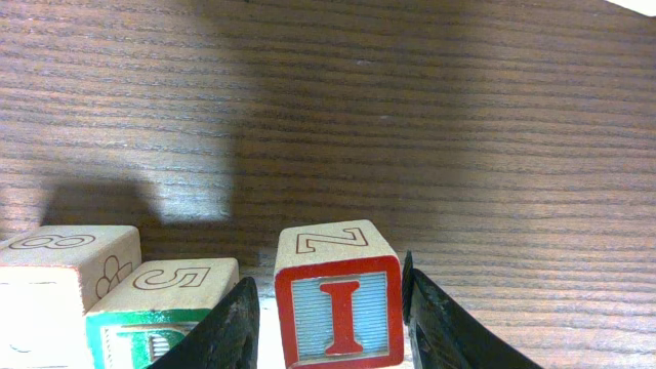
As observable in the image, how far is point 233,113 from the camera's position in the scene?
10.0 cm

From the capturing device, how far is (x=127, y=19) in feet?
0.307

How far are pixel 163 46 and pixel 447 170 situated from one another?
0.094 meters

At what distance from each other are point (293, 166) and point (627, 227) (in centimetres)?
11.8

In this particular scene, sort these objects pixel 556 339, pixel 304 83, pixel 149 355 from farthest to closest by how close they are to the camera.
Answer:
pixel 556 339, pixel 304 83, pixel 149 355

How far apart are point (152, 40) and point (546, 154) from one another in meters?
0.128

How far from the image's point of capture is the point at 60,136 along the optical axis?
9.7 centimetres

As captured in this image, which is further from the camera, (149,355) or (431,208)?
(431,208)

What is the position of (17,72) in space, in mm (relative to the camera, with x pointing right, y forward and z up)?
(-87, 94, 31)

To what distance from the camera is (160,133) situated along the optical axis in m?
0.099

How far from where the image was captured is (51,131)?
9.7 centimetres

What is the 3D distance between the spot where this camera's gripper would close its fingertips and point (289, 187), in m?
0.037

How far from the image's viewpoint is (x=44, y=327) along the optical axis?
7.5cm

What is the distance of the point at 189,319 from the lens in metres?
0.078

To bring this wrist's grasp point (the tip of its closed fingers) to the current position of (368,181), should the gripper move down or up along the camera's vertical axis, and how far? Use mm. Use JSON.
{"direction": "up", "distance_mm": 35}

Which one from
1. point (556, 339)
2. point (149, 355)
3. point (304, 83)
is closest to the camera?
point (149, 355)

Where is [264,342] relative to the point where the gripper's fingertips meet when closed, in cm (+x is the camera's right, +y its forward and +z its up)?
(-2.0, 1.7, -1.9)

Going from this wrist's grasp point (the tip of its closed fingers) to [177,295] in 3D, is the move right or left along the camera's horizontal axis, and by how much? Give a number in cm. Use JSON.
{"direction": "left", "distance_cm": 3.7}

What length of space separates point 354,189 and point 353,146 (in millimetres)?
14

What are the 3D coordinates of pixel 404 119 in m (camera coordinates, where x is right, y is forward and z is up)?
(0.025, 0.104, 0.020)

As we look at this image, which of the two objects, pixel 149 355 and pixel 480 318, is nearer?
pixel 149 355

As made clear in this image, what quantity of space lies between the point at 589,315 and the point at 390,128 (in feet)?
0.333

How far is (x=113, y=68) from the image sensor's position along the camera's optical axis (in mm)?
95

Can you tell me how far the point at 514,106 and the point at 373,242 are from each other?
6.5 centimetres

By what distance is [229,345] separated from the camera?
0.070 m

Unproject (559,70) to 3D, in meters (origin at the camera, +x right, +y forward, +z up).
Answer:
(0.075, 0.105, 0.036)
